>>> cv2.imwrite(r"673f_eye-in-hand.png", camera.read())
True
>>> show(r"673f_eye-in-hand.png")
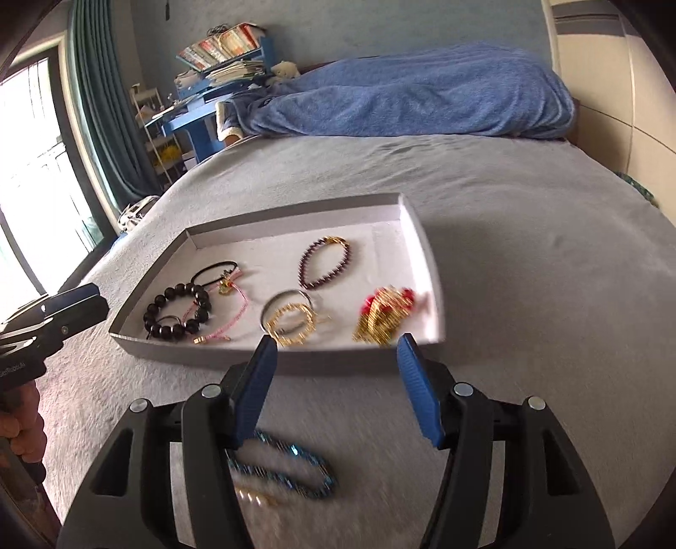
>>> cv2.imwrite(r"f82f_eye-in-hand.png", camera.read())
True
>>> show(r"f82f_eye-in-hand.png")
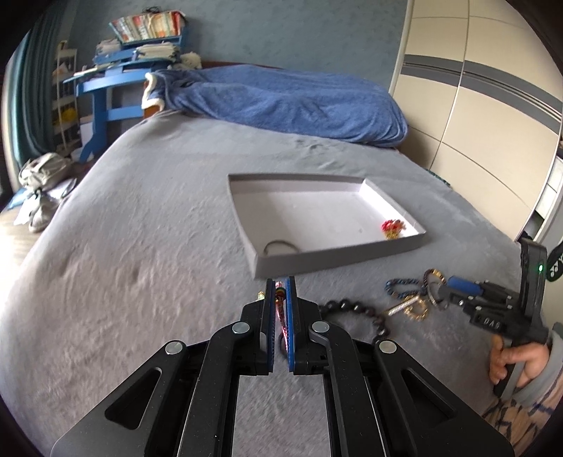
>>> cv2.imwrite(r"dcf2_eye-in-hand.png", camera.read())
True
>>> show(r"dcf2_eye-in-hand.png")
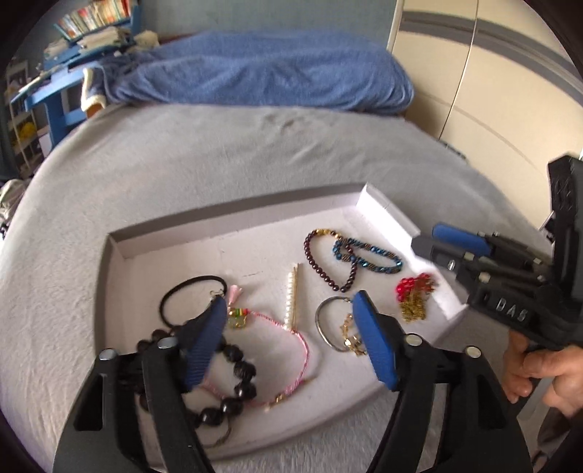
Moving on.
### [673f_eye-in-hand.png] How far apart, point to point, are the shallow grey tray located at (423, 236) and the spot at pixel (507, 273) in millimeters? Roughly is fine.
Close to 92 mm.

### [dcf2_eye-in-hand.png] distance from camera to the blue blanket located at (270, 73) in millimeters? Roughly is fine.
Approximately 647 mm.

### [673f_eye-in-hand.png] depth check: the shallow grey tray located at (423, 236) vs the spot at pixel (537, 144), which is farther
It would be the spot at pixel (537, 144).

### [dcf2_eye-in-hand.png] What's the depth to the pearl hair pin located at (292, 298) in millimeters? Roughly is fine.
That's 179 mm.

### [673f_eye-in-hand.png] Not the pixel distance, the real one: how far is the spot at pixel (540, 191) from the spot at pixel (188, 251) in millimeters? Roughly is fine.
It comes to 554 mm.

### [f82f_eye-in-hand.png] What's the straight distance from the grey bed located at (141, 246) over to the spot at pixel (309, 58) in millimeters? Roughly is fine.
Roughly 1886 mm.

